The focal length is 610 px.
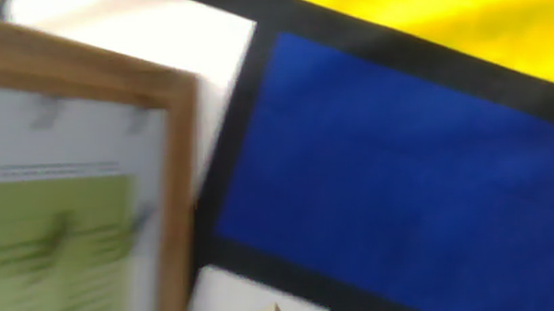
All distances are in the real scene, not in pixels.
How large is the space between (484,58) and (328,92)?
0.351 ft

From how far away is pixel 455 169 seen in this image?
1.392 ft

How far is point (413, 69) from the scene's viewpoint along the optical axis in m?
0.423

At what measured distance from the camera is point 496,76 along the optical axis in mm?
417

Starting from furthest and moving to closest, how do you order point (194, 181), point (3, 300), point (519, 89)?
point (194, 181)
point (519, 89)
point (3, 300)

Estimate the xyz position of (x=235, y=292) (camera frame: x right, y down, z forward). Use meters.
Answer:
(-0.031, 0.101, 0.446)

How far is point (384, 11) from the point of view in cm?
42.2

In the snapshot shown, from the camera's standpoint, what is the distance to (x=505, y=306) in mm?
425

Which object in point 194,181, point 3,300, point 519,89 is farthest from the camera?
point 194,181

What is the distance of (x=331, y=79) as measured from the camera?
429 millimetres

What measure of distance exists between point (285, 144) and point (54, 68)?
173 millimetres

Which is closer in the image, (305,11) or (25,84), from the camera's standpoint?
(25,84)

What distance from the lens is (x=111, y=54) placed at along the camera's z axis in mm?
356

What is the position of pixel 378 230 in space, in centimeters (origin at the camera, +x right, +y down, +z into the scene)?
(7.2, 5.3, 43.3)

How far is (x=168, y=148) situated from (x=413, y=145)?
0.171 meters

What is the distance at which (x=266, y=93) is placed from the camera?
0.435 metres

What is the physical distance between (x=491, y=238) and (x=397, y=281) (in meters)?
0.071

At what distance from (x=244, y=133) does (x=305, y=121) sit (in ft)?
0.146

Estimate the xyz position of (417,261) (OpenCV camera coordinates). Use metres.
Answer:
(0.099, 0.075, 0.431)

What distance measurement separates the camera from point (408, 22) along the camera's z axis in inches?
16.56

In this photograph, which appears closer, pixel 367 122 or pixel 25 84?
pixel 25 84

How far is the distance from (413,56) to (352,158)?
0.269 feet
